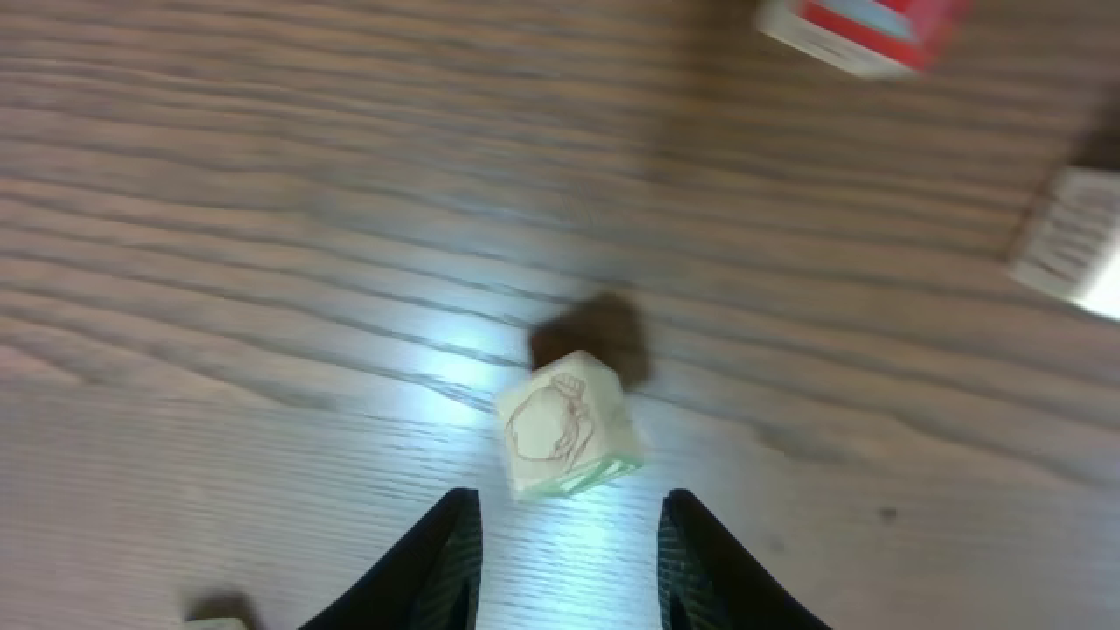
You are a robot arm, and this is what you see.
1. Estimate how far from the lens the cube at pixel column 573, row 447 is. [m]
0.15m
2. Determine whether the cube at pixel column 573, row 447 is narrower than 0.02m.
no
